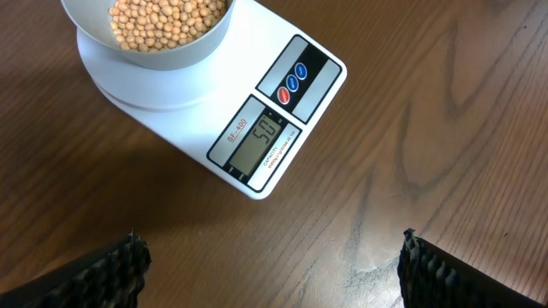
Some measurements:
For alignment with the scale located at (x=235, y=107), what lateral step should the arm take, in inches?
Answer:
left by 1.4 in
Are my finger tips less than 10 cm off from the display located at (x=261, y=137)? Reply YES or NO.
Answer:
NO
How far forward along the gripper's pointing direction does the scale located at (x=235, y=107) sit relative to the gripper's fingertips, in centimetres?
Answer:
around 15.9 cm
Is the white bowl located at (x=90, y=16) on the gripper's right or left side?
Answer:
left
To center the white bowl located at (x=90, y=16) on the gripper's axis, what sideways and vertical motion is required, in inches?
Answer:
left by 5.0 in / up by 2.9 in
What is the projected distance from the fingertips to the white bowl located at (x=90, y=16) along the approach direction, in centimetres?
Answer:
around 13.9 cm
